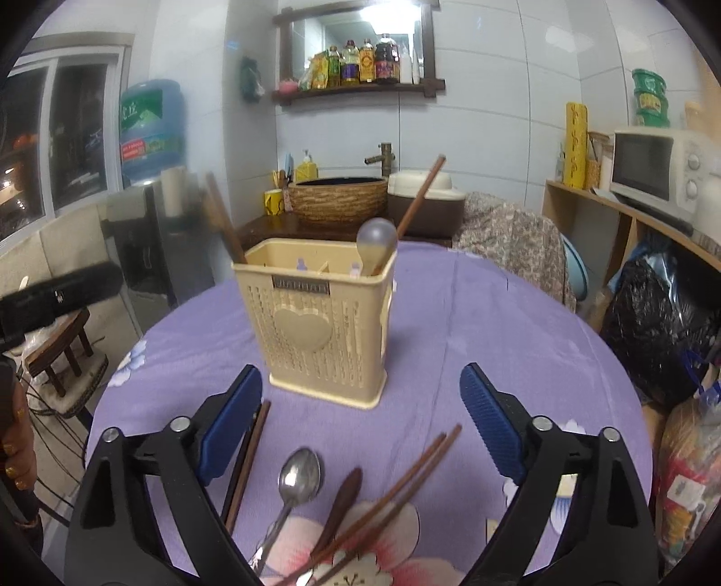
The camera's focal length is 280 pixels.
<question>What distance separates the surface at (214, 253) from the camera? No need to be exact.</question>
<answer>The camera sees the surface at (214, 253) at a depth of 105 centimeters.</answer>
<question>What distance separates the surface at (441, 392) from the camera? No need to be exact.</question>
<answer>The camera sees the surface at (441, 392) at a depth of 29 centimeters.</answer>
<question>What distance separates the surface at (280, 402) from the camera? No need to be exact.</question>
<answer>The camera sees the surface at (280, 402) at a depth of 28 centimeters.</answer>
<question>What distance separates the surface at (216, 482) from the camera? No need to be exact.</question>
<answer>The camera sees the surface at (216, 482) at a depth of 18 centimeters.</answer>
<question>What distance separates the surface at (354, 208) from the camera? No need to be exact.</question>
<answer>The camera sees the surface at (354, 208) at a depth of 85 centimeters.</answer>
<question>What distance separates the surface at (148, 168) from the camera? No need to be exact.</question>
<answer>The camera sees the surface at (148, 168) at a depth of 71 centimeters.</answer>
